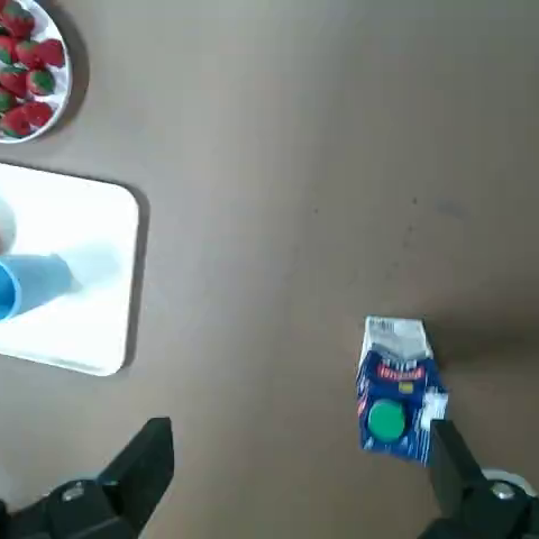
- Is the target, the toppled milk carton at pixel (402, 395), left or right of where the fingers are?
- Right, as far as I can tell.
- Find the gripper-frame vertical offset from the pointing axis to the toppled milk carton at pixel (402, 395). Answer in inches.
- Go 3.2 in down.
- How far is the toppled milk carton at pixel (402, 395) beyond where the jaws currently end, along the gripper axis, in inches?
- Around 8.7 in to go.
